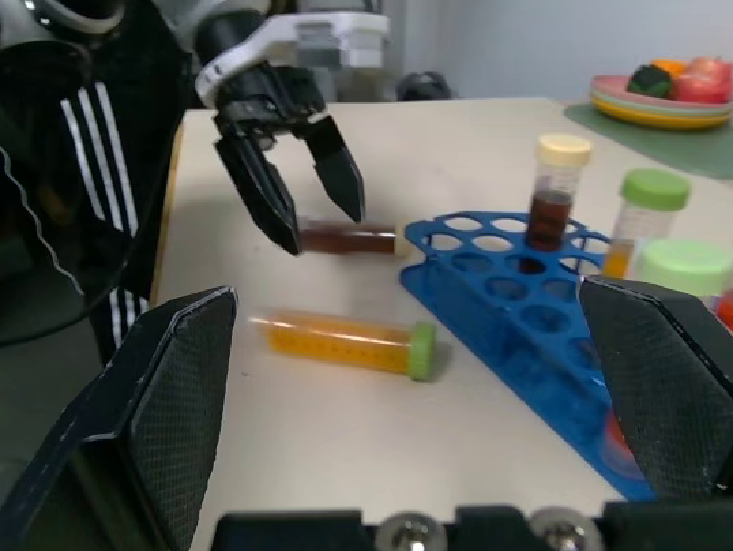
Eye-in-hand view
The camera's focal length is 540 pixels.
Need the farther of pixel (585, 302) and the dark brown tube at pixel (345, 239) from the camera.
the dark brown tube at pixel (345, 239)
Any idea how far pixel (87, 157) is from the dark brown tube at pixel (345, 239)? I need it in centimetres. A rough figure will do.
62 centimetres
What's the distance from my viewpoint to pixel (184, 538)? I need it in centimetres. A rough figure will do.
7 centimetres
depth of pixel (98, 101)
I need it in centimetres. A rough figure will do.
82 centimetres
Guess how far pixel (87, 157) is from the lens. I need it in centimetres. A rough figure will do.
85 centimetres
How far does pixel (523, 289) lie from the point of view of this shot? I need it in centimetres. A rough figure will do.
33 centimetres
Which is the closer of the two, pixel (286, 338) or pixel (613, 115)?
pixel (286, 338)
How far is it from pixel (98, 101) over to pixel (286, 338)? I need it in centimetres. A rough figure will do.
67 centimetres
